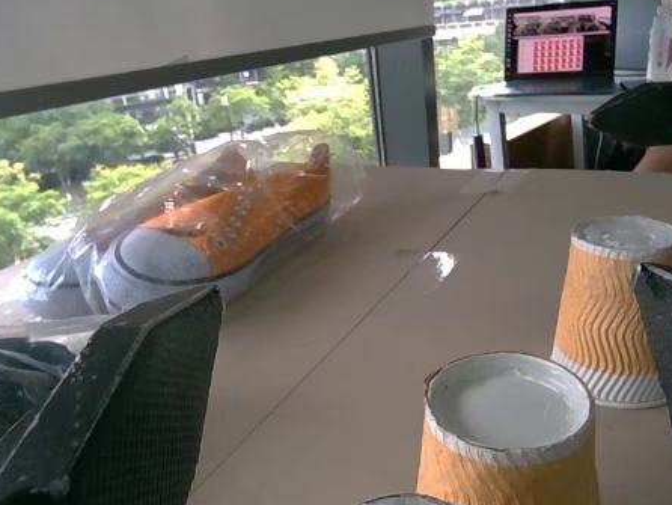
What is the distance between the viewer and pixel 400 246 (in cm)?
49.3

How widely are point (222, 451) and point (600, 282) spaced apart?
0.195 metres

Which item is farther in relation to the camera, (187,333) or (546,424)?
(546,424)

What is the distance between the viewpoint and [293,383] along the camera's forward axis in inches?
13.15

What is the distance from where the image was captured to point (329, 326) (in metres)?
0.388

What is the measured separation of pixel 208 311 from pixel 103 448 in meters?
0.038

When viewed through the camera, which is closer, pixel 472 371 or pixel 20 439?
pixel 20 439

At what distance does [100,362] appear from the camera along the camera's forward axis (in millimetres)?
70

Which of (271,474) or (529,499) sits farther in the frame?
(271,474)

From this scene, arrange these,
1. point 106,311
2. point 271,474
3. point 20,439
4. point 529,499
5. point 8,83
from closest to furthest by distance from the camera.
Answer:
1. point 20,439
2. point 529,499
3. point 271,474
4. point 106,311
5. point 8,83

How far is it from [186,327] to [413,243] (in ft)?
1.382

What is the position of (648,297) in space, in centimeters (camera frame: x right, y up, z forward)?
(5.3, -0.8, 9.6)

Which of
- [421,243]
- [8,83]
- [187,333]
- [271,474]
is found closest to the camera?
[187,333]

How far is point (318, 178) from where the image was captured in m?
0.542

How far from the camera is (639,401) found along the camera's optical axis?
0.914 ft

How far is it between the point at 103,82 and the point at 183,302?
28.49 inches

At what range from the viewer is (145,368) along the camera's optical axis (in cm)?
7.2

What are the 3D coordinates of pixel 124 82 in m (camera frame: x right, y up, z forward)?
(-0.258, 0.209, 0.750)

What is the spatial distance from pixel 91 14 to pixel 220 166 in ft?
1.138

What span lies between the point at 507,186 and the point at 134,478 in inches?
23.67

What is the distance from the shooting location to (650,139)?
0.260 m

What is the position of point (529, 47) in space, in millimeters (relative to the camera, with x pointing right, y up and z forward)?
(543, 574, 1640)

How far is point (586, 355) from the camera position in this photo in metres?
0.279
